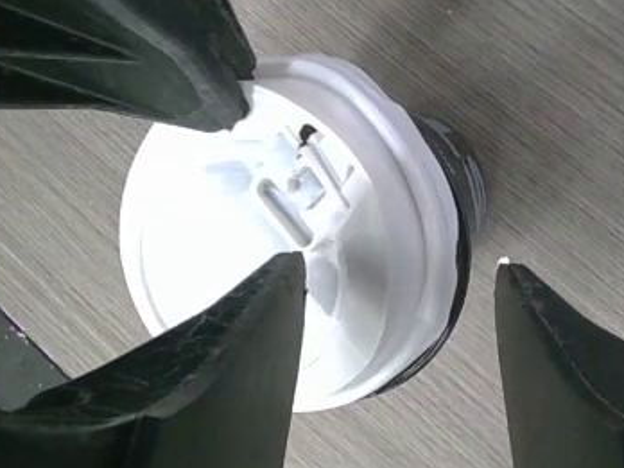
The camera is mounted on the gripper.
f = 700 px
pixel column 43, row 329 vs pixel column 352, row 296 closest:
pixel column 352, row 296
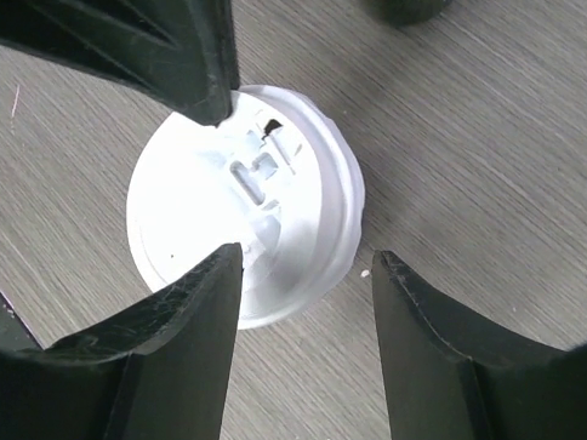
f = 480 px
pixel column 215, row 367 vs pixel column 150, row 220 closest:
pixel column 215, row 367
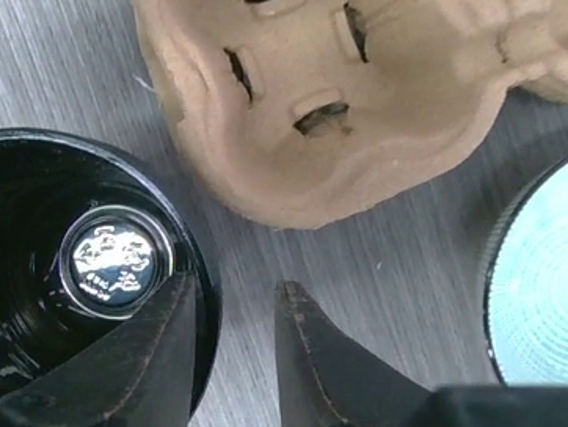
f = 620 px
pixel column 151, row 24 vs pixel column 223, row 352 closest:
pixel column 151, row 24
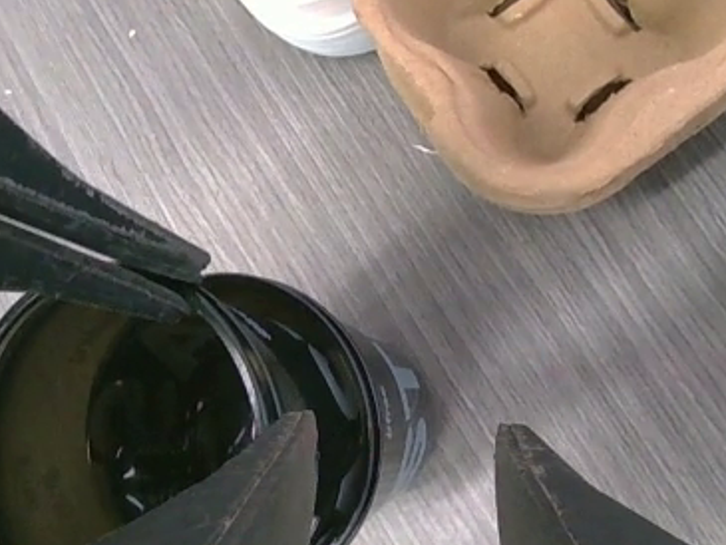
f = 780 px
pixel column 719, row 80 vs pixel column 661, row 404 closest:
pixel column 719, row 80
